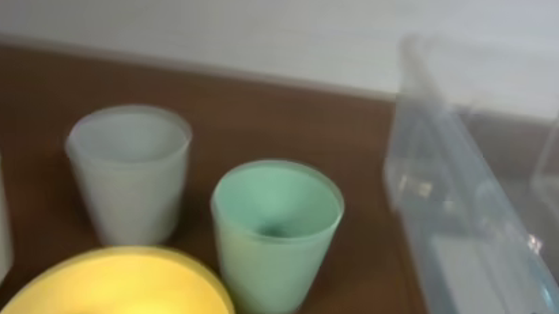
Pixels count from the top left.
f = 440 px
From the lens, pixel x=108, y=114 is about 330 mm away.
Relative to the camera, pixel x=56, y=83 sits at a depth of 545 mm.
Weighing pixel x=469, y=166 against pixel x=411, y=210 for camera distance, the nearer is pixel x=469, y=166.
